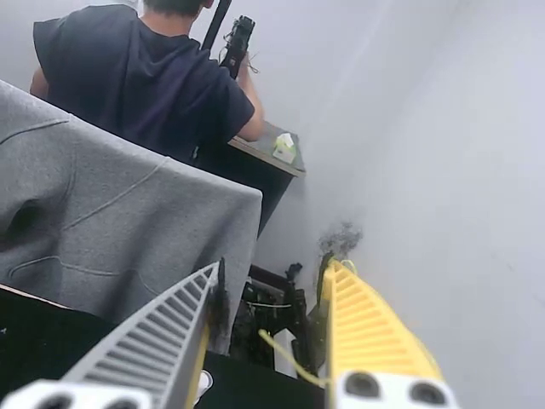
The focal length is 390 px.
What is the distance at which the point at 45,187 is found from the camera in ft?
2.151

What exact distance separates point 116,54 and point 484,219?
1.018 metres

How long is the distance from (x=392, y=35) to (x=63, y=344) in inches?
81.90

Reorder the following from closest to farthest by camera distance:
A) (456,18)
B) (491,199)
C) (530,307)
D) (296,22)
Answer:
1. (530,307)
2. (491,199)
3. (456,18)
4. (296,22)

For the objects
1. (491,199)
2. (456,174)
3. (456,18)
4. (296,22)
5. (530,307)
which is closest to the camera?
(530,307)

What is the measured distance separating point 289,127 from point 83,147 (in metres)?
1.819

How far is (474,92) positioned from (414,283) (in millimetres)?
679

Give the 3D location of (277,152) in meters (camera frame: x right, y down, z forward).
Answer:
(0.075, -0.253, 2.020)

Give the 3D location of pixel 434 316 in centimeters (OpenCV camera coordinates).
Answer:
(46.7, 31.6, 105.0)

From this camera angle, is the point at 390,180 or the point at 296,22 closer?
the point at 390,180

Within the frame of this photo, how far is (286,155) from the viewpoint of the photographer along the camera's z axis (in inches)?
79.90

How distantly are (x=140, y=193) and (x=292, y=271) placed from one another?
4.981 ft

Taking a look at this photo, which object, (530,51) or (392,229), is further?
(392,229)

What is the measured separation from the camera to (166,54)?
0.945 m

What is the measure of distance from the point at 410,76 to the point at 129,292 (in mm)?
1593

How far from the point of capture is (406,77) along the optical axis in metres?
1.812

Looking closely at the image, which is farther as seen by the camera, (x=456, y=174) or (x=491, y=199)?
(x=456, y=174)

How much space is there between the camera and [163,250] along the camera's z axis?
0.710 m

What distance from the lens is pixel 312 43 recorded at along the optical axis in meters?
2.213

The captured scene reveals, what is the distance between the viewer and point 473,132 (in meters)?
1.227

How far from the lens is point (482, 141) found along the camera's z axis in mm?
1172

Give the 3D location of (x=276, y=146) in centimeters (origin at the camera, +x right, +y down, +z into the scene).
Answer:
(7.3, -29.4, 209.2)

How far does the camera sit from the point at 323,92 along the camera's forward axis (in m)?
2.278
